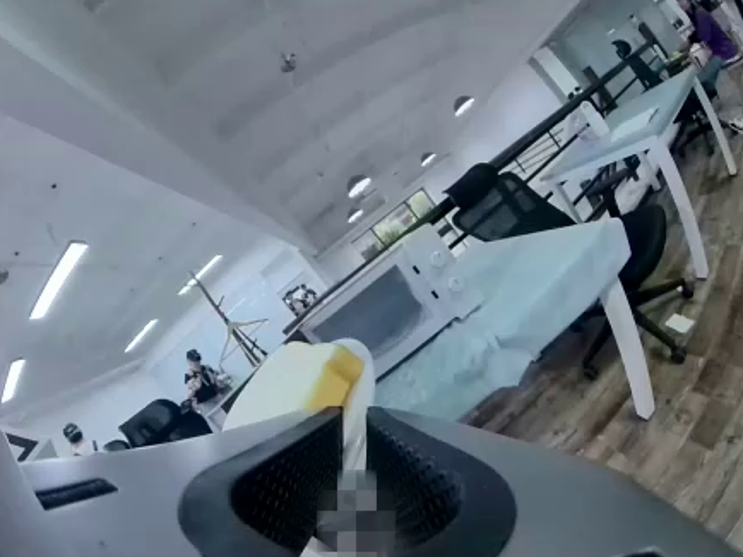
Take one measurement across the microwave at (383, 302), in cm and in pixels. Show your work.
Physical size ≈ 23.5 cm
Opposite edges: (363, 273), (415, 348)
Size in pixels = √((415 - 363)² + (348 - 273)²) = 91 px
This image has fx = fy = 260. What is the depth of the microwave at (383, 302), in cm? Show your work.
Depth = focal length · physical size / size in pixels = 260 · 23.5 / 91 = 67.1 cm
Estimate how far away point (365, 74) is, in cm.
335.9
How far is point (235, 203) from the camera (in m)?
2.177
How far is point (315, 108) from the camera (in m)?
3.453
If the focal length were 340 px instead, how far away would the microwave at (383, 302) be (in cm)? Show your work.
Depth = focal length · physical size / size in pixels = 340 · 23.5 / 91 = 87.8 cm
